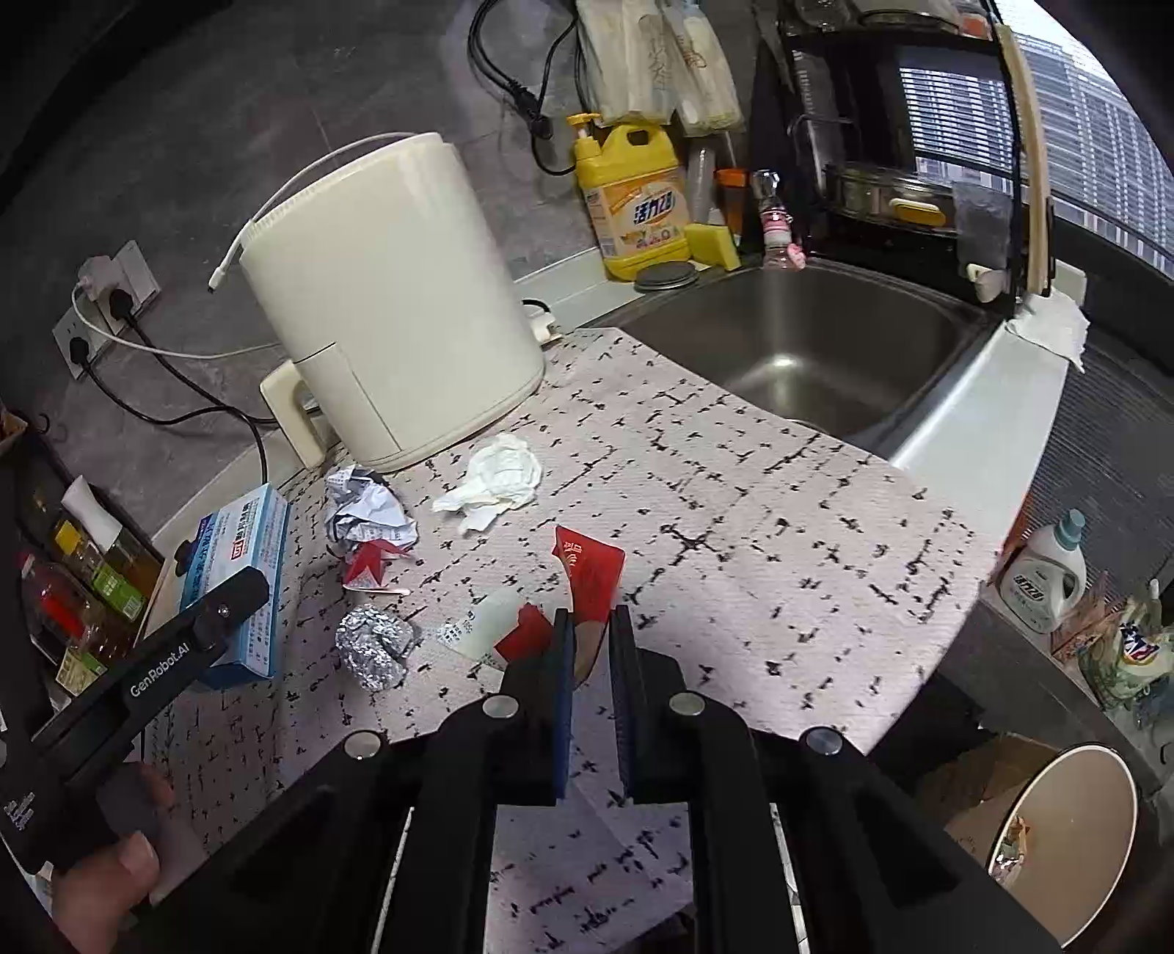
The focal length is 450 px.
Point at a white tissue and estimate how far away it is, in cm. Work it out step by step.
Position in the image: (494, 478)
Edges: (459, 528), (529, 446)
Size in the image = √((529 − 459)² + (528 − 446)²) = 108 px
Real size ≈ 7.6 cm
Distance = focal length × real size / size in the image = 450 × 7.6 / 108 = 31.7 cm
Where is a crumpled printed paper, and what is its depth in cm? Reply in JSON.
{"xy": [367, 511], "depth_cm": 28.6}
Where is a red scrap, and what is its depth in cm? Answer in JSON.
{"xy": [367, 564], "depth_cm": 27.2}
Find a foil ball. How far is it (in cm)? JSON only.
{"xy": [370, 647], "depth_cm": 21.6}
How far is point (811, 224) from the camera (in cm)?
47.5
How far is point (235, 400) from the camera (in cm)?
43.1
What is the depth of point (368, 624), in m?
0.225
